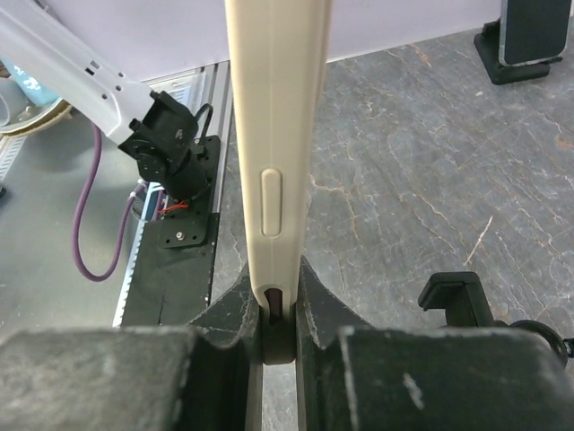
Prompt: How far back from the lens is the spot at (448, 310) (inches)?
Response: About 7.6 in from the camera.

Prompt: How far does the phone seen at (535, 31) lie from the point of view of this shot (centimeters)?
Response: That's 43.0 cm.

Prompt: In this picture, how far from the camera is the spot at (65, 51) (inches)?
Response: I'd say 13.4 in.

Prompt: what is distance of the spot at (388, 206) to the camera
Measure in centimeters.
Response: I'd say 42.8 cm.

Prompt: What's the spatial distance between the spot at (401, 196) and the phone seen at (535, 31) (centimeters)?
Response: Looks like 26.3 cm.

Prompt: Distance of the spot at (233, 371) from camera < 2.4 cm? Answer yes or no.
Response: No

